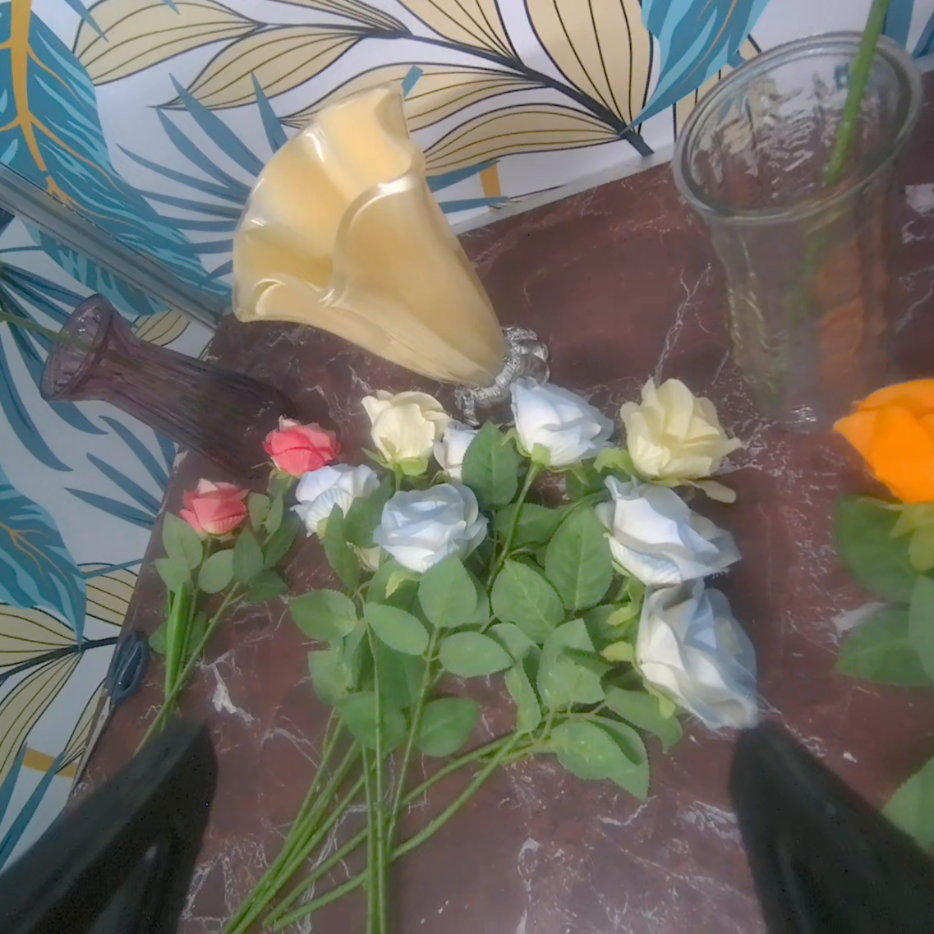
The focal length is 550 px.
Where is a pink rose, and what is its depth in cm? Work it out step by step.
Position in the image: (215, 504)
Opposite edges: (184, 504), (248, 514)
Size in pixels = sqrt((248 - 184)**2 + (514 - 504)**2) = 65 px
Real size ~ 6.8 cm
Distance from the camera = focal length * real size / size in pixels = 550 * 6.8 / 65 = 57.5 cm
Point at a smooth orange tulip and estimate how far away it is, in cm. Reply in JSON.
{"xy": [927, 432], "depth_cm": 26.5}
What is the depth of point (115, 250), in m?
0.746
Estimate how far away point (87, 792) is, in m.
0.603
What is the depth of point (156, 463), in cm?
79.9
